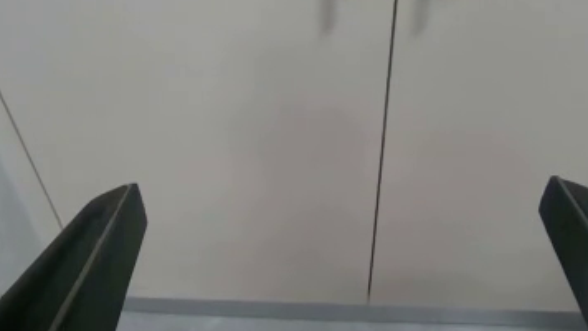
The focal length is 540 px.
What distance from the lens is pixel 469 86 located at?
0.55m

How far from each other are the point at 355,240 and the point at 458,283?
0.572ft

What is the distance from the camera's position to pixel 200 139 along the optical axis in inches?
24.26

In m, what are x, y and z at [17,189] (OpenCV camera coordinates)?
(-0.344, 0.030, 0.679)

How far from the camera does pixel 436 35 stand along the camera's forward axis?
0.52 metres

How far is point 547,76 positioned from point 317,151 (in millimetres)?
247

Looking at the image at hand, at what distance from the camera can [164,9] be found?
1.708ft

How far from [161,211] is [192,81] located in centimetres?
19.8

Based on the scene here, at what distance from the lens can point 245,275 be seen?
771 millimetres

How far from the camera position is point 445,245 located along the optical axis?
0.71 m

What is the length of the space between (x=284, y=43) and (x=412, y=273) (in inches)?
15.22

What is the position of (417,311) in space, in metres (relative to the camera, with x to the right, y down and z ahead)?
(0.206, 0.243, 0.881)

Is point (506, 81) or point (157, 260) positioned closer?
point (506, 81)

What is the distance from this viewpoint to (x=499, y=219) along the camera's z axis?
2.196 ft

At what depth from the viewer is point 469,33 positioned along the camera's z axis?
515 millimetres

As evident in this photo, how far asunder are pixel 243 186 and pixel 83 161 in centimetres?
18.9

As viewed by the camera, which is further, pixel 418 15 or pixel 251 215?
pixel 251 215

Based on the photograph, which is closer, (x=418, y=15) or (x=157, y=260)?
(x=418, y=15)

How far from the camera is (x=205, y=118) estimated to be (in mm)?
597

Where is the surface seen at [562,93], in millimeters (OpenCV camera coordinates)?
(271, -72, 548)

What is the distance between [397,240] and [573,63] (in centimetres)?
30.0
